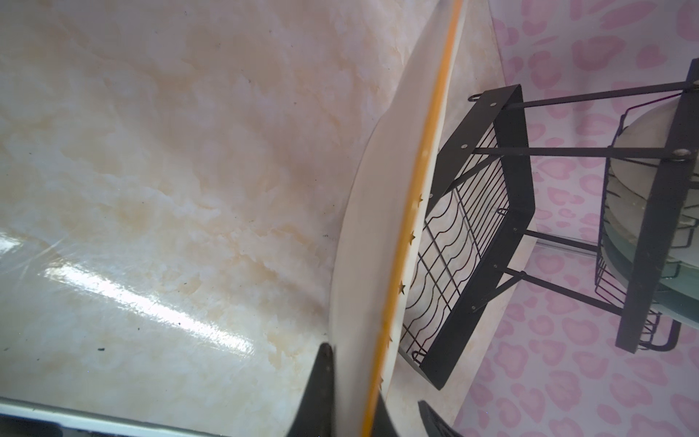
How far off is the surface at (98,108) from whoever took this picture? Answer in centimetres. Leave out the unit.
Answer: 17.2
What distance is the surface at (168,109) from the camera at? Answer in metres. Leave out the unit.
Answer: 0.195
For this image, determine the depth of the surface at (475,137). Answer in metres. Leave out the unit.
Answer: 0.346
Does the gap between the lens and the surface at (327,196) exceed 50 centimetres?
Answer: no
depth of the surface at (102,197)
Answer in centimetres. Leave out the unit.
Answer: 18.1
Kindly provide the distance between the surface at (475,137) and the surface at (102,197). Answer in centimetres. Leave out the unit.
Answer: 41.4
